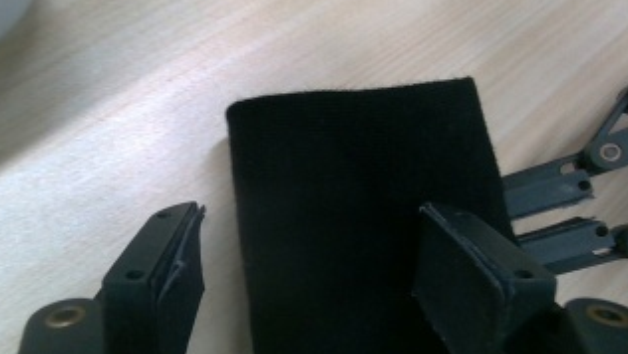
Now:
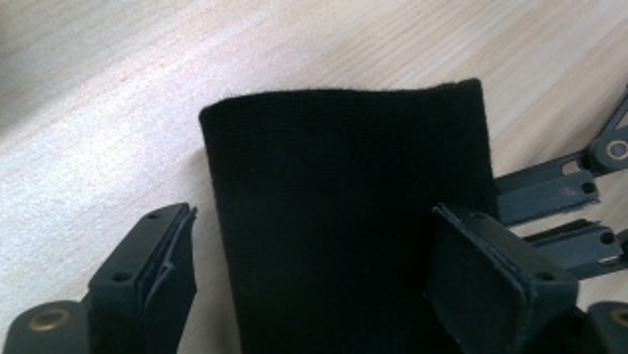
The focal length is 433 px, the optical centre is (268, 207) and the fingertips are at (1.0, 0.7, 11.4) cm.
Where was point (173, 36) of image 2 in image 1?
[214, 42]
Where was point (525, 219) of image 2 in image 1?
[527, 213]
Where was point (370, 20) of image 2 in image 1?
[388, 32]
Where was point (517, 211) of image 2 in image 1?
[520, 206]
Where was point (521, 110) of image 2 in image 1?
[522, 117]
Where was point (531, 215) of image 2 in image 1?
[533, 209]
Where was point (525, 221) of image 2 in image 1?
[526, 215]
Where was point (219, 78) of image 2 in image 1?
[254, 81]
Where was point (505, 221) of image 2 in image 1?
[509, 215]
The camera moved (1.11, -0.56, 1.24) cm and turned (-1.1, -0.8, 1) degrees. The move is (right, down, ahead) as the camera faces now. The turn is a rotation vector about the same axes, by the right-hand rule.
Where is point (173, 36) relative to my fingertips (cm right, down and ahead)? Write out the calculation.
Match in image 1: (214, 42)
Lens distortion: small
Corrected for the turn = (214, 42) rotated by (1.1, 0.8, -1) degrees = (217, 34)
Shift in x = 217 − 173 = 44 px
Pixels from centre = 217 − 268 = -51 px
Depth = (focal length × move right − pixels from centre × move ahead) / shift = (433 × 1.11 − (-51) × 1.24) / 44 = (480.63 − (-63.24)) / 44 = 543.87 / 44 = 12.4 cm
Right of the camera = (x − centre x) × depth / focal length = (173 − 268) × 12.4 / 433 = -2.7 cm
Down from the camera = (y − centre y) × depth / focal length = (36 − 207) × 12.4 / 433 = -4.9 cm
Offset = (right, down, depth) − fingertips = (-2.7, -4.9, 12.4) − (1.0, 0.7, 11.4) = (-3.7, -5.6, 1.0) cm
If I closed now, would that point be between the fingertips? no
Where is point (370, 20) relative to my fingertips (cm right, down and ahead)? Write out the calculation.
Match in image 1: (388, 32)
Lens distortion: small
Corrected for the turn = (388, 32) rotated by (1.1, 0.8, -1) degrees = (392, 19)
Shift in x = 392 − 370 = 22 px
Pixels from centre = 392 − 268 = 124 px
Depth = (focal length × move right − pixels from centre × move ahead) / shift = (433 × 1.11 − 124 × 1.24) / 22 = (480.63 − 153.76) / 22 = 326.87 / 22 = 14.9 cm
Right of the camera = (x − centre x) × depth / focal length = (370 − 268) × 14.9 / 433 = 3.5 cm
Down from the camera = (y − centre y) × depth / focal length = (20 − 207) × 14.9 / 433 = -6.4 cm
Offset = (right, down, depth) − fingertips = (3.5, -6.4, 14.9) − (1.0, 0.7, 11.4) = (2.5, -7.1, 3.5) cm
If I closed now, would that point be between the fingertips? no
